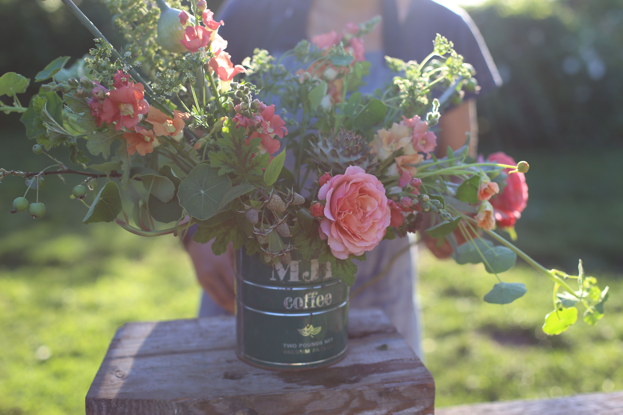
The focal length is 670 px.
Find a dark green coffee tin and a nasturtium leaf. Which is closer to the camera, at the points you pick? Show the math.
Dark green coffee tin: pixel (290, 313), depth ≈ 79.7 cm
Nasturtium leaf: pixel (203, 191), depth ≈ 69.4 cm
Depths: 69.4 < 79.7
Closer to the camera: nasturtium leaf
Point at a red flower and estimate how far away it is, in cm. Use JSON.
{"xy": [509, 193], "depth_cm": 87.3}
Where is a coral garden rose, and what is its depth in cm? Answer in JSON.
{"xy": [353, 213], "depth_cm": 69.8}
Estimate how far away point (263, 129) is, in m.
0.69
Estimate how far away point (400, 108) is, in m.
0.79
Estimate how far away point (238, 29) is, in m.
1.20
